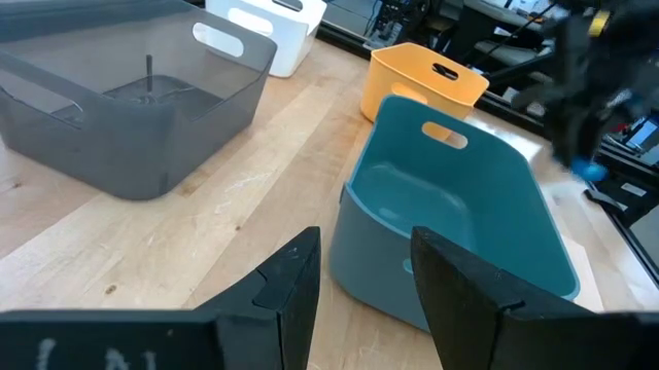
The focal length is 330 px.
(1) Measure how far the spot at pixel (x=136, y=43) and the teal bin near (x=464, y=226) are from each other. No need to be exact.
Solution: 37cm
(2) Report the depth value at the teal bin near (x=464, y=226). No need to be exact.
Solution: 33cm
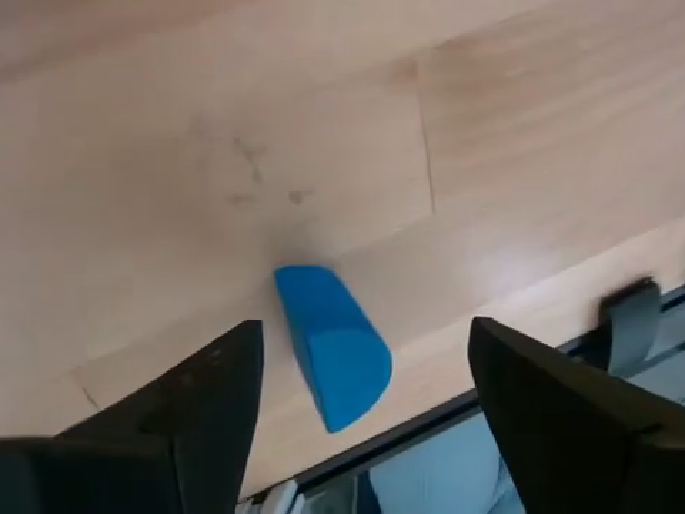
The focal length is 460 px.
(3) Measure how far the blue block near (x=334, y=363) and the spot at pixel (x=340, y=264) are from each other. No need to be exact.
Solution: 3cm
(4) Report the depth value at the blue block near (x=334, y=363). No need to be exact.
Solution: 12cm
